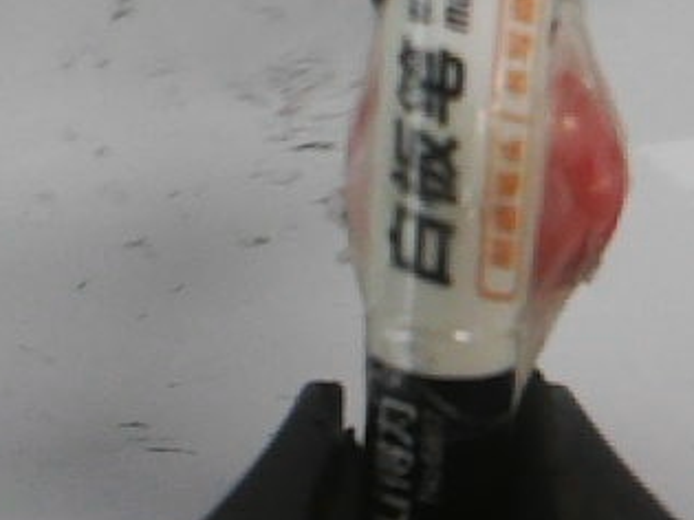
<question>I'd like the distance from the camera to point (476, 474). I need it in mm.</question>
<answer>Looks like 104 millimetres.</answer>
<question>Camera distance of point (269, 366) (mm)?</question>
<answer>Its depth is about 294 millimetres.</answer>
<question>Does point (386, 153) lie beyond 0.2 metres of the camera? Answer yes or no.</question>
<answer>No</answer>
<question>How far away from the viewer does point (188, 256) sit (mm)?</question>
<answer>Depth: 270 millimetres.</answer>
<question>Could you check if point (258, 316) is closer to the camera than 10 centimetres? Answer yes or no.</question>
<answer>No</answer>
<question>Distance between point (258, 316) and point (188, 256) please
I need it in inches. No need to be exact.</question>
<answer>Straight line: 1 inch.</answer>
